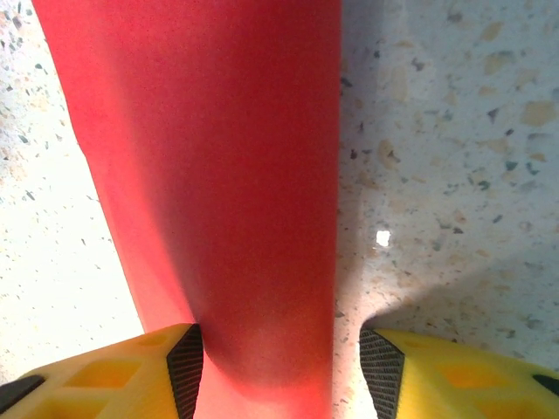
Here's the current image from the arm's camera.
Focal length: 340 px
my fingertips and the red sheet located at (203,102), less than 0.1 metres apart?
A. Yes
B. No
A
